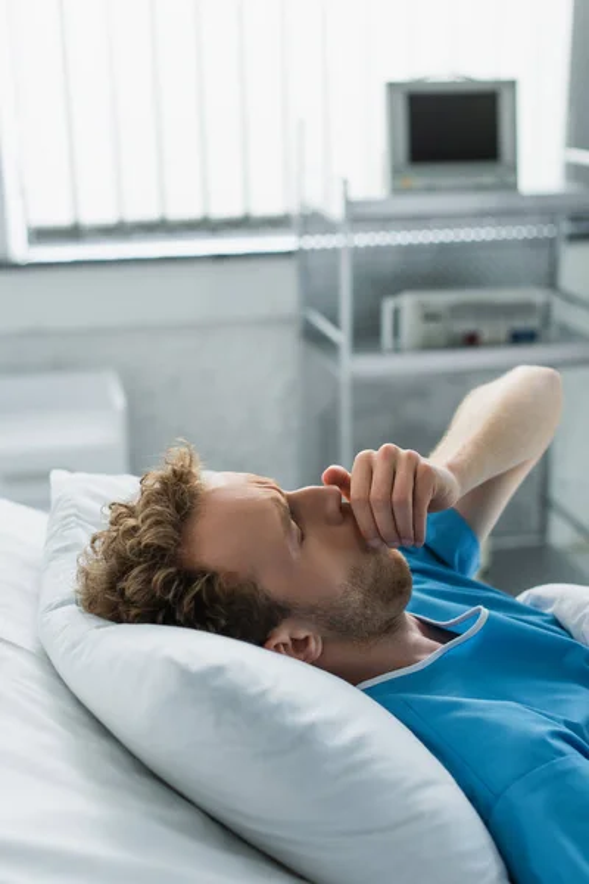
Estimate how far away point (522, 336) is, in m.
2.773
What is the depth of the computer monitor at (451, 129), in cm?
269.5
